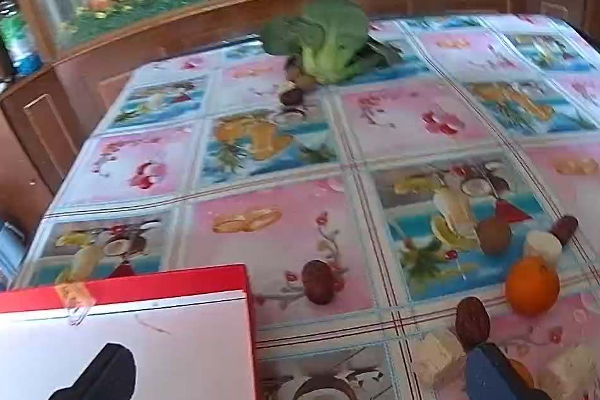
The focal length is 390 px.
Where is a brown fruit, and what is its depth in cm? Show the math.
Pixel: (319, 278)
Endpoints: (317, 260), (317, 304)
Span in the image = 304 - 260 = 44 px
True span ~ 2.5 cm
Distance from the camera = focal length * true span / span in the image = 390 * 2.5 / 44 = 22.2 cm
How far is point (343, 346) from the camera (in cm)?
20.2
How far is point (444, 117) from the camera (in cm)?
34.0
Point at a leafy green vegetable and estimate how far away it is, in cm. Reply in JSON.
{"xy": [329, 39], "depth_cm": 38.8}
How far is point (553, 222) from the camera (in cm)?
23.4
